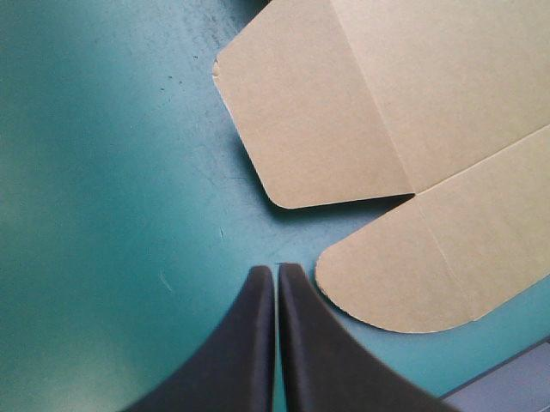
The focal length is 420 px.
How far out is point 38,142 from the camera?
35.7 centimetres

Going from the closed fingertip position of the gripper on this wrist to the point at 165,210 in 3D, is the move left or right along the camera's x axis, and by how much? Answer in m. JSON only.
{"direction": "left", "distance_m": 0.086}

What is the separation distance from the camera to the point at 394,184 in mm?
285

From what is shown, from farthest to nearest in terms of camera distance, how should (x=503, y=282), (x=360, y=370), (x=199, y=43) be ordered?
(x=199, y=43)
(x=503, y=282)
(x=360, y=370)

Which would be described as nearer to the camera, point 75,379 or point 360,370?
point 360,370

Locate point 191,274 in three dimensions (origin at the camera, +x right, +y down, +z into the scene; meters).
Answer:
(-0.061, 0.068, 0.321)

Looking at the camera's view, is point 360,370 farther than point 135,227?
No

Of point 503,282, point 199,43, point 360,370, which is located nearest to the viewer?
point 360,370

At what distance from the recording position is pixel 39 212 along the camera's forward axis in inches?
13.28

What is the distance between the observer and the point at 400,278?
0.29 m

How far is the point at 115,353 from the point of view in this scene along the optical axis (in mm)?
304

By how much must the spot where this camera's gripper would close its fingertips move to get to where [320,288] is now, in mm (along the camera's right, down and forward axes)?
(34, 43, 186)

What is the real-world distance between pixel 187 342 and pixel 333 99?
0.20 meters

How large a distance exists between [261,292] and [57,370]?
0.27m

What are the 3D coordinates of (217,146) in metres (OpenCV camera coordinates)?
(-0.045, -0.032, 0.355)

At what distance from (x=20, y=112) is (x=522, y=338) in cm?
43.4

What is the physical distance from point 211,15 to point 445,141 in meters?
0.24

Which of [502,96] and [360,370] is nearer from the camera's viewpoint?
[360,370]

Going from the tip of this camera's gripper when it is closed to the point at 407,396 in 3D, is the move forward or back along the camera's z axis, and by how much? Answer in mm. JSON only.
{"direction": "back", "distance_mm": 60}

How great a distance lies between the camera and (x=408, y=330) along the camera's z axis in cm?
29.6

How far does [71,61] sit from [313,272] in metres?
0.28

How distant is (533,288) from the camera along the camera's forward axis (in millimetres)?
317

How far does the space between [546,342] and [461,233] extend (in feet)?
0.36

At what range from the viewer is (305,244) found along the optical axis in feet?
1.08

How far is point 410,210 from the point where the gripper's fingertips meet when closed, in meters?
0.19

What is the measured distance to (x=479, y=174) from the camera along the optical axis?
286 millimetres

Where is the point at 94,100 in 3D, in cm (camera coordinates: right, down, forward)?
(-15.3, -7.3, 37.0)
